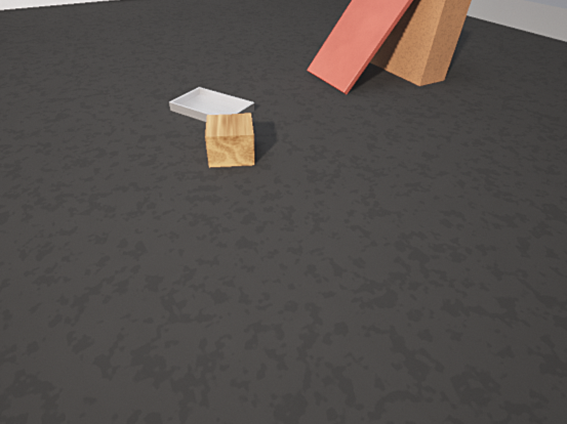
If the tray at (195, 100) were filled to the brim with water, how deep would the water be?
Around 0.8 cm.
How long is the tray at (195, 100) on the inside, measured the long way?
Around 8.0 cm.
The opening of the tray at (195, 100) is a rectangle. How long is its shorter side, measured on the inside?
Around 4.9 cm.
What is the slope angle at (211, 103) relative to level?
Around 1°.
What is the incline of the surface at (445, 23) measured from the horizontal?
Around 90°.
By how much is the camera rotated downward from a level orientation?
Around 41°.
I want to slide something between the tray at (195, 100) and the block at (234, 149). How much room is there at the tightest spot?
Around 3.1 cm.
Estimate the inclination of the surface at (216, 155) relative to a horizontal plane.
Around 90°.
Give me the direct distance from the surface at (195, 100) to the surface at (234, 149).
Around 15.3 cm.
